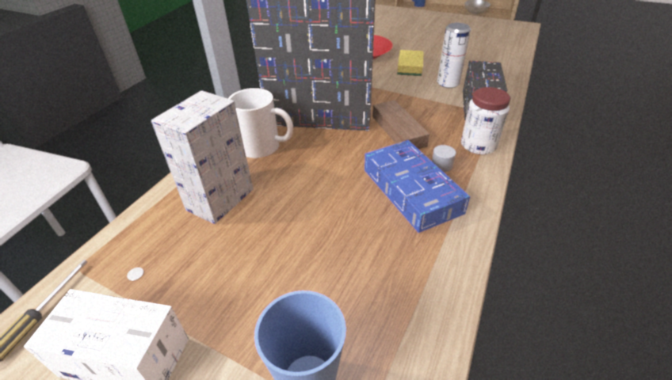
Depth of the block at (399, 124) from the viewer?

Around 29.8 in.

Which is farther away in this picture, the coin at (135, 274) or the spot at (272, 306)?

It's the coin at (135, 274).

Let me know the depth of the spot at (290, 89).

29.7 in from the camera.

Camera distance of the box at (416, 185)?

I'd estimate 24.0 in.

